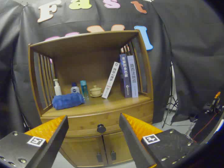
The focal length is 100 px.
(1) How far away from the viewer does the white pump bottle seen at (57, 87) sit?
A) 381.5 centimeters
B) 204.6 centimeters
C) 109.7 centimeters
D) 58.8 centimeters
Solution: D) 58.8 centimeters
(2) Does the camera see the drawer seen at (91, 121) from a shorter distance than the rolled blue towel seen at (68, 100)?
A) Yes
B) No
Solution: A) Yes
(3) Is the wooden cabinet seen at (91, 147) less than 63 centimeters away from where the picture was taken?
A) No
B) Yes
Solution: B) Yes
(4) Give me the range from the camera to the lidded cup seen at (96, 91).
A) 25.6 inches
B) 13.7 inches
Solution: A) 25.6 inches
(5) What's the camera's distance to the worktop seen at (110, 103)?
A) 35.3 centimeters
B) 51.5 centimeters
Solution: B) 51.5 centimeters
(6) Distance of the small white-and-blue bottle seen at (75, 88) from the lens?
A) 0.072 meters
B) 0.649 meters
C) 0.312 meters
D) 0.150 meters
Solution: B) 0.649 meters
